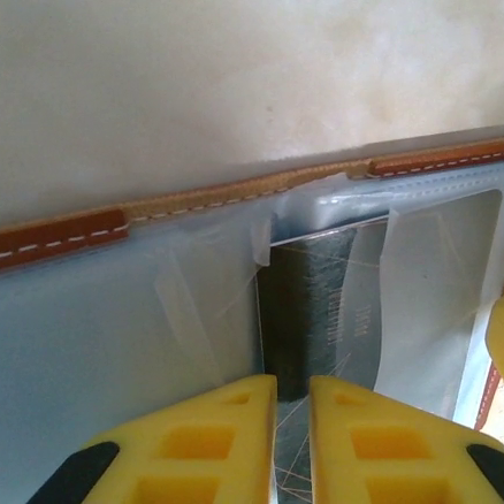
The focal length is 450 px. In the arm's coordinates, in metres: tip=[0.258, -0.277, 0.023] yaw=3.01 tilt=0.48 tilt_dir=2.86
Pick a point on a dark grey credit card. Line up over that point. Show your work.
Dark grey credit card: pixel (325, 298)
Going straight down, the gripper lands at: (287, 390)
Gap right in the image ~ 0.009 m
Gap up in the image ~ 0.020 m
Image right, in the arm's axes = (cos(yaw), sin(yaw)) = (cos(3.01), sin(3.01)) = (-0.991, 0.131)
Image up, in the arm's axes = (-sin(yaw), cos(yaw)) = (-0.131, -0.991)
Move = gap right * image right + gap up * image up = 0.009 * (-0.991, 0.131) + 0.020 * (-0.131, -0.991) = (-0.012, -0.019) m
New position = tip + move = (0.258, -0.277) + (-0.012, -0.019) = (0.246, -0.296) m
Distance to move = sqrt((-0.012)**2 + (-0.019)**2) = 0.022 m
Lined up before the move (within 0.02 m)? 0.022 >= 0.02, so no
